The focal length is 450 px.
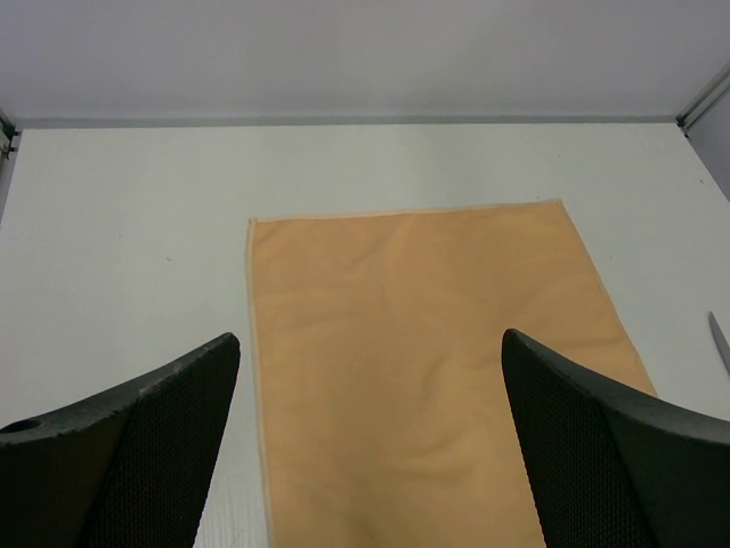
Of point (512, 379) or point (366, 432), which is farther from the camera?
point (366, 432)

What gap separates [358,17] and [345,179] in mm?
213

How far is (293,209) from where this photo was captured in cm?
61.3

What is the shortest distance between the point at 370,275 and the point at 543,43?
1.483ft

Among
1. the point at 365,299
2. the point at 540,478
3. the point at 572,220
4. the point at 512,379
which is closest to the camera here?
the point at 540,478

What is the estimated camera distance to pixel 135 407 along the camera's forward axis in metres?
0.084

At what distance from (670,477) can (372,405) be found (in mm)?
456

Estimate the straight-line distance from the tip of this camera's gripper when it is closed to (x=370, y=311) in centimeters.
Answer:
40.9

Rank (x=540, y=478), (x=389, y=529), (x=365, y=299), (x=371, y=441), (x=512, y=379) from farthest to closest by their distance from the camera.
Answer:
1. (x=365, y=299)
2. (x=371, y=441)
3. (x=389, y=529)
4. (x=512, y=379)
5. (x=540, y=478)

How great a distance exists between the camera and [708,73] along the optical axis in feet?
2.607

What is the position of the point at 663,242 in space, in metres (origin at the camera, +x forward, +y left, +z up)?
(0.695, -0.457, 0.054)

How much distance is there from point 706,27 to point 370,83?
546 mm

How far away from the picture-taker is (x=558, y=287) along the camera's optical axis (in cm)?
62.0

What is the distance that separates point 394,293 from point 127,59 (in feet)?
1.520

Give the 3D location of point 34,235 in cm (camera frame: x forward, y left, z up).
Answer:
(53.8, 41.0, 5.0)

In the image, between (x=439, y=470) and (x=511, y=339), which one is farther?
(x=439, y=470)

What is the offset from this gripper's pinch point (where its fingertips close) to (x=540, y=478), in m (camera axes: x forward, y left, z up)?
(-0.035, -0.045, -0.034)

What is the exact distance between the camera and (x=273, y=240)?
1.917ft

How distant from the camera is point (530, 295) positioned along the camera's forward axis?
1.990 feet

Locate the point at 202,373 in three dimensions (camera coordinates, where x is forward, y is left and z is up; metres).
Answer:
(0.115, 0.044, -0.025)

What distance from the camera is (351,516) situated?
448 mm

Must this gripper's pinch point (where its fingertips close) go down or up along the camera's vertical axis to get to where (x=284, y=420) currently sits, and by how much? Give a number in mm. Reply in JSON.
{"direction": "down", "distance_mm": 136}

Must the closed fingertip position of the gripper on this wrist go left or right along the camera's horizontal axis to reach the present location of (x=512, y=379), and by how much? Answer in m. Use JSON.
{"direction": "right", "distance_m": 0.045}

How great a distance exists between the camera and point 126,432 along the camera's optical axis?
8.1cm

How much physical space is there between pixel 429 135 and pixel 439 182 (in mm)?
97

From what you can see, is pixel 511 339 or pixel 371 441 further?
pixel 371 441

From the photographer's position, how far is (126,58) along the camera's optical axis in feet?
1.892
